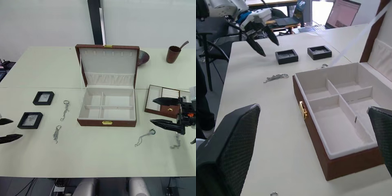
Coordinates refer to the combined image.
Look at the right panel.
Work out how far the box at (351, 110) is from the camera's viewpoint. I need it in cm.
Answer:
It's about 28.3 centimetres away.
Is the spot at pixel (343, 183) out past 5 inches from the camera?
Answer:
Yes.
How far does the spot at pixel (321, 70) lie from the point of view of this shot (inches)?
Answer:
The camera is 14.4 inches from the spot at pixel (321, 70).
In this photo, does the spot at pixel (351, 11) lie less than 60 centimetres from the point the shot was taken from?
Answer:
No.
